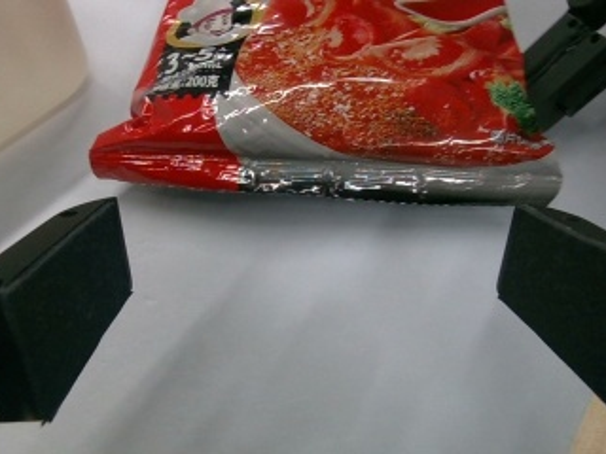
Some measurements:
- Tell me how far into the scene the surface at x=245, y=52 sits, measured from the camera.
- It's roughly 14.1 centimetres from the lens.
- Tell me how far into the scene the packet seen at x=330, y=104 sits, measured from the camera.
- It's roughly 12.9 centimetres from the lens.
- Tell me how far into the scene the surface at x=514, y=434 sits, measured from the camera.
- It's roughly 11.8 centimetres from the lens.
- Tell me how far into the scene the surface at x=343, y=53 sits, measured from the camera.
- It's roughly 13.7 centimetres from the lens.
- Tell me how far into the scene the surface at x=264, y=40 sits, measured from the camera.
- It's roughly 14.3 centimetres from the lens.
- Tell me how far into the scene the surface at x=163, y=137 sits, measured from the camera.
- It's roughly 12.8 centimetres from the lens.
